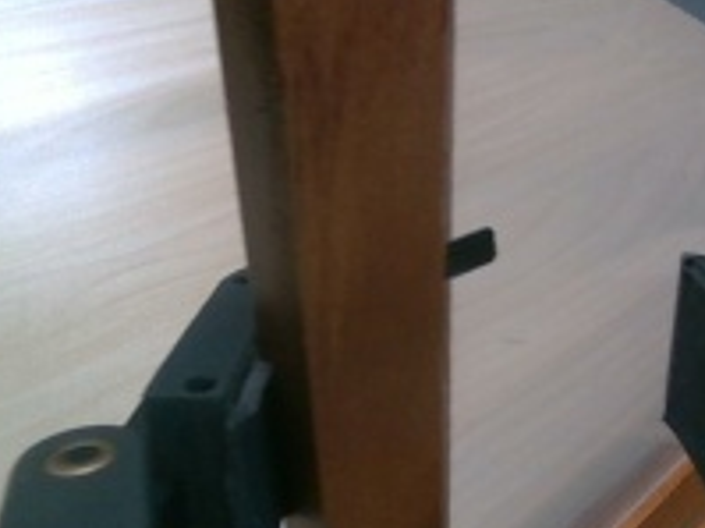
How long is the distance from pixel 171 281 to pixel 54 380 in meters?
0.050

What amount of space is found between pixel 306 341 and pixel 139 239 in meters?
0.219

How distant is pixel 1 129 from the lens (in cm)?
29.3

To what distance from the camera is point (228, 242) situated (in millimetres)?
276

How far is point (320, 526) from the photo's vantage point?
7.2 centimetres

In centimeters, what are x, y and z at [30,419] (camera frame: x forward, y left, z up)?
(21.4, 8.6, -4.2)

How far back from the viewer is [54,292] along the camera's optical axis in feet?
0.806

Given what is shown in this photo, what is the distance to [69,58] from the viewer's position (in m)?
0.333

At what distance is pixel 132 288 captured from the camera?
25.3 cm

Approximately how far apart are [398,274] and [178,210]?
231mm

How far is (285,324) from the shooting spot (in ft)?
0.209

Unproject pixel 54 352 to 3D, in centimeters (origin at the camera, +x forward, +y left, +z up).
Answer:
(23.0, 8.6, -2.6)

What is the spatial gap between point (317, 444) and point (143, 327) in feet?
0.614

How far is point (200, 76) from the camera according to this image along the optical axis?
13.56 inches

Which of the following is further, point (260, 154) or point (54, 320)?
point (54, 320)

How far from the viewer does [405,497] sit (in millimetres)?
74

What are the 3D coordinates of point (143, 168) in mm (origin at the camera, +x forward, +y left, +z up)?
(295, 77, 36)

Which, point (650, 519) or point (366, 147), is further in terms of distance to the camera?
point (650, 519)

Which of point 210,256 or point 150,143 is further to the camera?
point 150,143

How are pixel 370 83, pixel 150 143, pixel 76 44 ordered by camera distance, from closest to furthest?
pixel 370 83, pixel 150 143, pixel 76 44

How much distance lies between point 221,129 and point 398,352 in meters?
0.268

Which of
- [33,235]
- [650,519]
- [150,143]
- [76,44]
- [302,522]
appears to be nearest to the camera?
[302,522]

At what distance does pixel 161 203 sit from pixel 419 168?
0.237m
